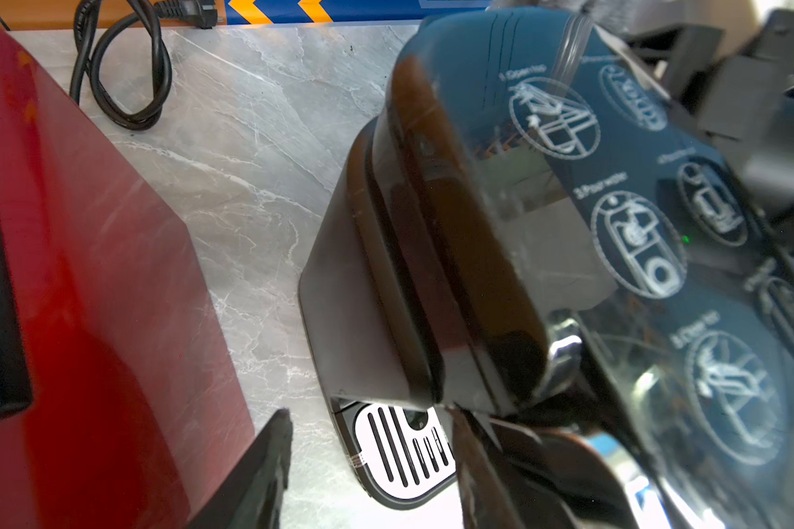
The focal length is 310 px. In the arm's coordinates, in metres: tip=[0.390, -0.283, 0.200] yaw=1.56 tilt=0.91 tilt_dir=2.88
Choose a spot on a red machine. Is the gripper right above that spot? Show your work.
Red machine: pixel (106, 312)
Where the gripper would land: (308, 402)
Offset right in the image ≈ -0.090 m
Offset up in the image ≈ 0.034 m
Image right, in the arm's axes = (cos(yaw), sin(yaw)) = (cos(1.56), sin(1.56)) = (0.011, 1.000)
Image up, in the arm's axes = (-sin(yaw), cos(yaw)) = (-1.000, 0.011)
Move = offset right * image right + offset up * image up = -0.090 * (0.011, 1.000) + 0.034 * (-1.000, 0.011) = (-0.035, -0.090) m
Goal = tip + move = (0.390, -0.283) + (-0.035, -0.090) = (0.355, -0.373) m
Length of the move = sqrt((-0.035)^2 + (-0.090)^2) = 0.097 m
Lined up (within 0.02 m)? 0.097 >= 0.02, so no
